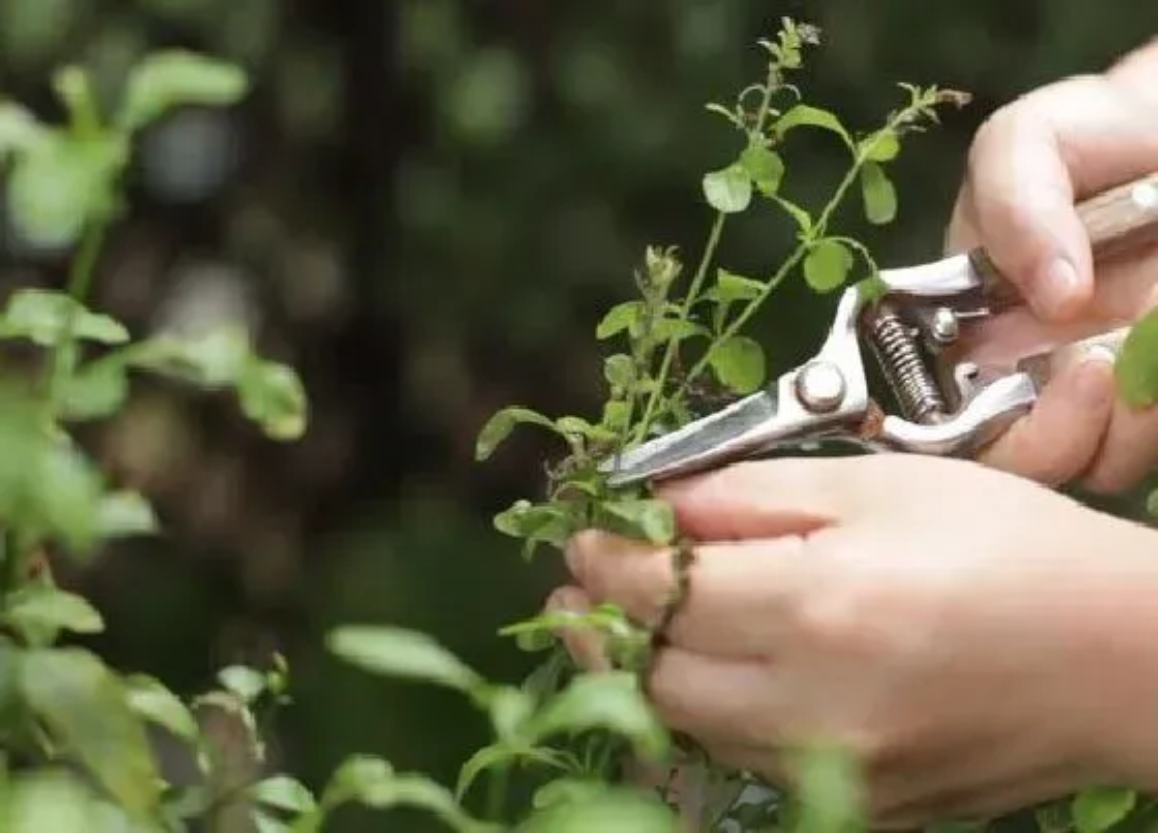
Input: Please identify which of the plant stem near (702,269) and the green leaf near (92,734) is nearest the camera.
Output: green leaf
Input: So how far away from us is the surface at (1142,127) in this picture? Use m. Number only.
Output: 0.894
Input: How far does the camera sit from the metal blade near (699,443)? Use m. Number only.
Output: 0.735
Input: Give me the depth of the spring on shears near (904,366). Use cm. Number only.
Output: 78.6
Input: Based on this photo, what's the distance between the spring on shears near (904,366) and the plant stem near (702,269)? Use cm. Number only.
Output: 9.1
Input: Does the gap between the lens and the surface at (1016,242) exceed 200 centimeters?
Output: no
